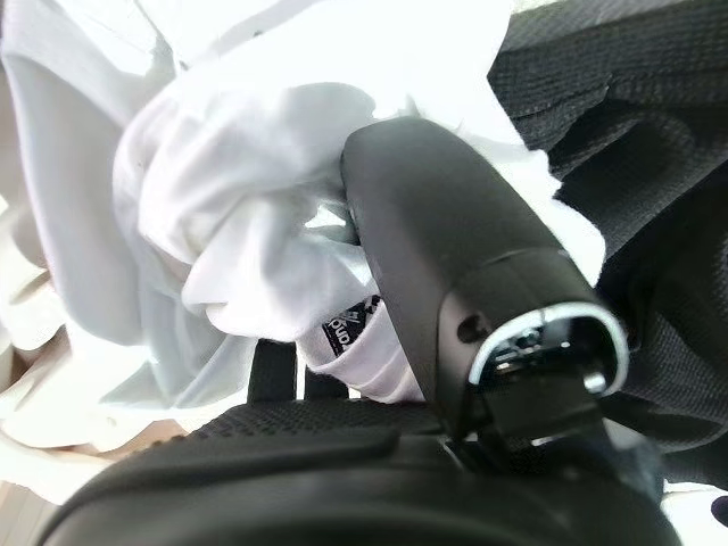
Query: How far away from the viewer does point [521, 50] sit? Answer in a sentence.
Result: That's 3.7in.
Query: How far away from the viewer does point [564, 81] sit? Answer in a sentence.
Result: That's 3.7in.
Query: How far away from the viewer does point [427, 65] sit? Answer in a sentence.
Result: That's 3.6in.
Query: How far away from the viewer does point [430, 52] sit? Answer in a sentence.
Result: That's 3.6in.
